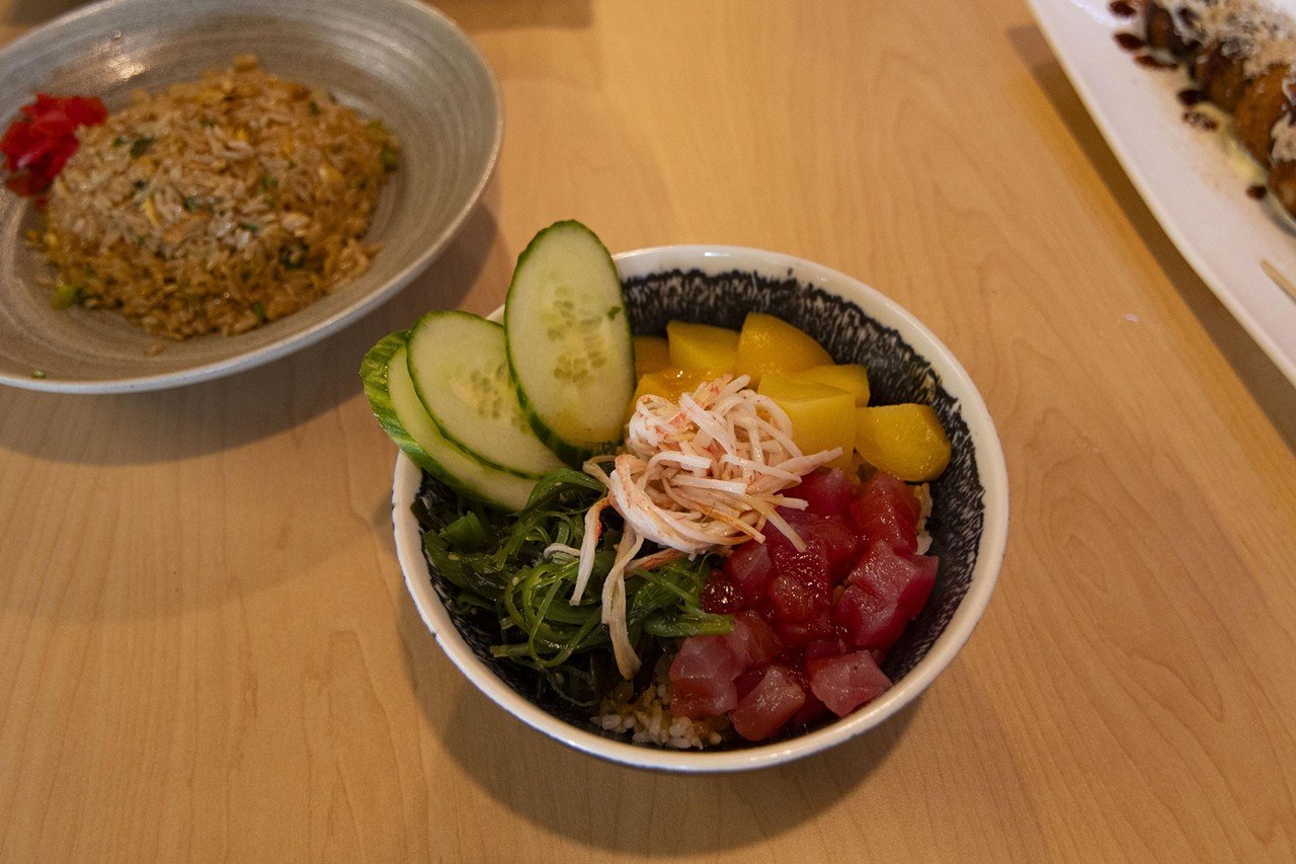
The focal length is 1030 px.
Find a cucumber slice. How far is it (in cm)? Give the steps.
Pixel: (569, 341)
Opposite edges: (559, 222), (582, 458)
Span in pixels = sqrt((582 - 559)^2 + (458 - 222)^2) = 237 px
Real span ≈ 6.9 cm
Distance = focal length * real span / span in pixels = 1030 * 6.9 / 237 = 30.0 cm
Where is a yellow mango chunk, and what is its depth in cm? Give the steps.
Pixel: (814, 414)
Opposite edges: (767, 373), (853, 448)
Span in pixels = sqrt((853 - 767)^2 + (448 - 373)^2) = 114 px
Real span ≈ 3.2 cm
Distance = focal length * real span / span in pixels = 1030 * 3.2 / 114 = 28.9 cm
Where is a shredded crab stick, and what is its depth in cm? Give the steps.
Pixel: (694, 484)
Opposite edges: (577, 601), (774, 403)
Span in pixels = sqrt((774 - 577)^2 + (601 - 403)^2) = 279 px
Real span ≈ 7.6 cm
Distance = focal length * real span / span in pixels = 1030 * 7.6 / 279 = 28.1 cm
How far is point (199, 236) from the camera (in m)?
0.390
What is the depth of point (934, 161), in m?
0.446
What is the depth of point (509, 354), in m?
0.291
